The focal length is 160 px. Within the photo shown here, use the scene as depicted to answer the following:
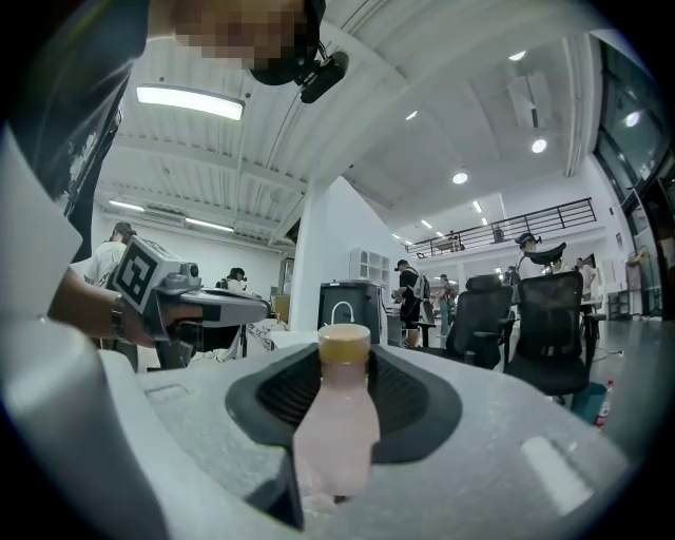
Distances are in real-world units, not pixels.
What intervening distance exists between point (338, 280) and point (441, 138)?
5.124m

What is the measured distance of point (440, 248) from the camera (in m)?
6.149

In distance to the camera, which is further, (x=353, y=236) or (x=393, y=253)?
(x=393, y=253)

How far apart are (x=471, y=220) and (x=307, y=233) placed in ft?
27.168

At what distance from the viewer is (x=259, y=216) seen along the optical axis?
347.2 centimetres

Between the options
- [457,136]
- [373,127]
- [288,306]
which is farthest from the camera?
[457,136]

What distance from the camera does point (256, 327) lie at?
1636mm

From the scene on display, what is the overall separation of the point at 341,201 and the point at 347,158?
167.3 centimetres

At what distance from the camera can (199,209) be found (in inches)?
110.43

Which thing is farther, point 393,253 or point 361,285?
point 393,253

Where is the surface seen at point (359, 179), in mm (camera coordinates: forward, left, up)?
(5924, -822, 3514)

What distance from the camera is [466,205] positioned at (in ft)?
18.801

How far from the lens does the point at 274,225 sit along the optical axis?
3673mm

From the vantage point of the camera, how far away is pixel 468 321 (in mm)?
1085

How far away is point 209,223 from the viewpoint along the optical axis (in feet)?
10.000

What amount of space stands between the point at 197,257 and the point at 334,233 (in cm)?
401.8

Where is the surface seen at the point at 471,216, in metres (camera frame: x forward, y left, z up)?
(6.191, -6.412, 2.432)

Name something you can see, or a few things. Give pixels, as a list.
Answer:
- pink bottle (338, 422)
